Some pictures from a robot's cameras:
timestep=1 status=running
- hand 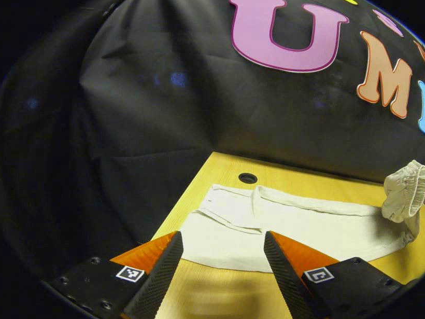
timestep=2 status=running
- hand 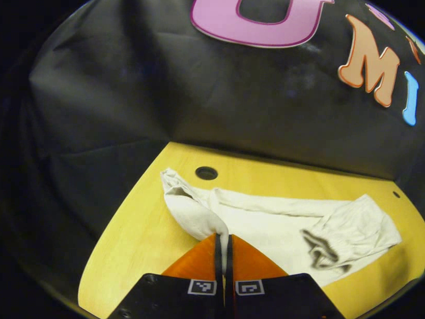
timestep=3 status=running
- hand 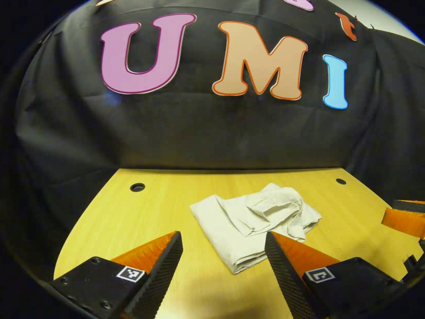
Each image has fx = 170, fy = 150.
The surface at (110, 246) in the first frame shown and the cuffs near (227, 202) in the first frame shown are 22.0in apart.
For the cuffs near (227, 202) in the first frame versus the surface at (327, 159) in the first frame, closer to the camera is the cuffs near (227, 202) in the first frame.
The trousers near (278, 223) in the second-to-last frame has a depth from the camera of 9.8in.
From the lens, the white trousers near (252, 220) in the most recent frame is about 13.4in away.
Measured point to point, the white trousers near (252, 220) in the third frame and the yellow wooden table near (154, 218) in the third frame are 10.2in apart.
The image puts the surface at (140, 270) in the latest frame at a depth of 2.7in.
